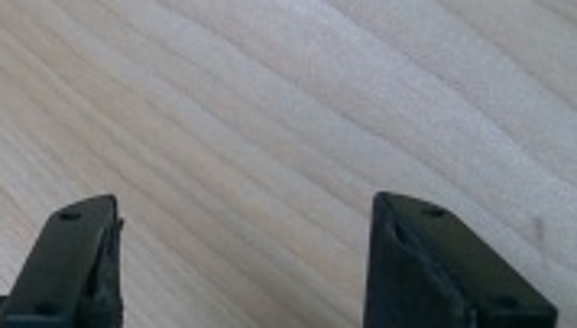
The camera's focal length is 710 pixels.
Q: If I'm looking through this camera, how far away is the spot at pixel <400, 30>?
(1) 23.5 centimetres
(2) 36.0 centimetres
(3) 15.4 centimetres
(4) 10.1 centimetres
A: (3)
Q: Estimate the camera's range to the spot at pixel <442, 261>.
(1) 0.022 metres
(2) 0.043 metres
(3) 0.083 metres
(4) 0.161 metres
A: (3)
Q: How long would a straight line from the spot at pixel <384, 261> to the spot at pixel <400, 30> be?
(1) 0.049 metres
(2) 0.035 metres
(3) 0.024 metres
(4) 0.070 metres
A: (4)
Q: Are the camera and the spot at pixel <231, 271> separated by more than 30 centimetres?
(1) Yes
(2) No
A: (2)
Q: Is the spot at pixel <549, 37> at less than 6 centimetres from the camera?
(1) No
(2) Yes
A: (1)
